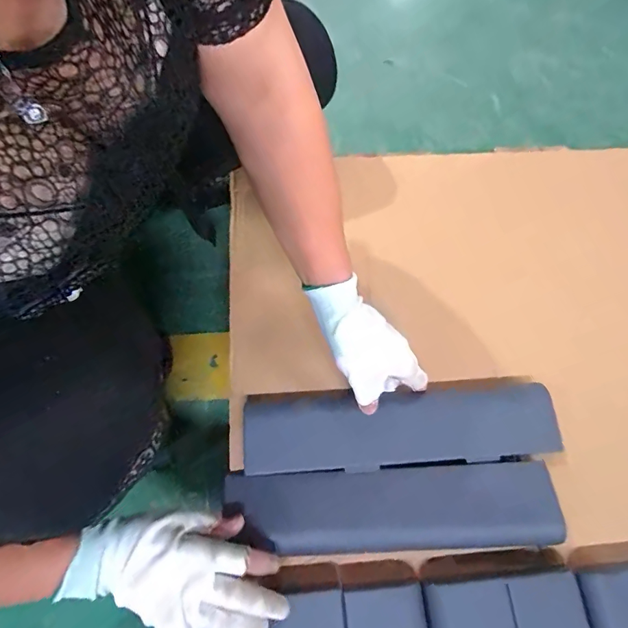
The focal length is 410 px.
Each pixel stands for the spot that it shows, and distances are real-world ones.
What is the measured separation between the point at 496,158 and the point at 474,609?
565 mm

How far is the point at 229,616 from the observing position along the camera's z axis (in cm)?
33.7

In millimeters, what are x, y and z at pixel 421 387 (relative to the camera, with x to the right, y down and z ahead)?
(113, 77, 432)

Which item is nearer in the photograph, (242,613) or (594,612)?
(242,613)

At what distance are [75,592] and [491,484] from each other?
38.1 centimetres

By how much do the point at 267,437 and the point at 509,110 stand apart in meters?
0.77

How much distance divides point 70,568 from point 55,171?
30.5 cm

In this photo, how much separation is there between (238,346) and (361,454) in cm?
18.1

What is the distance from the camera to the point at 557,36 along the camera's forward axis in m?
0.88

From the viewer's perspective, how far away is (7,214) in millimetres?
183

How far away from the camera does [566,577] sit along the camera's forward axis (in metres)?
0.38

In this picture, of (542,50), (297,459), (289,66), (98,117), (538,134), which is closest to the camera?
(98,117)

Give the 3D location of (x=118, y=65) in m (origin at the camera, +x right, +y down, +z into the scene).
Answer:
(-0.092, -0.116, 0.192)

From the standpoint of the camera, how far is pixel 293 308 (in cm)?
48.1

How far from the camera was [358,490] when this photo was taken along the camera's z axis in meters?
0.41

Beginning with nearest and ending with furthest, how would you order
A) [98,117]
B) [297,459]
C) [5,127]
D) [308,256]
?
[5,127] → [98,117] → [308,256] → [297,459]

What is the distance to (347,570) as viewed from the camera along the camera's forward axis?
391 millimetres

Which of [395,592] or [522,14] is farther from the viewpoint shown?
[522,14]

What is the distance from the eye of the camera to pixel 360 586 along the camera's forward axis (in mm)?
380

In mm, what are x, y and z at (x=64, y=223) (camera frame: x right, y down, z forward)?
(-125, -45, 206)

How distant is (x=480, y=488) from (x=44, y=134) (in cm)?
44.8

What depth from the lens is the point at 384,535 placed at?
0.40 m

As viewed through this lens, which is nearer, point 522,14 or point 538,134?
point 538,134
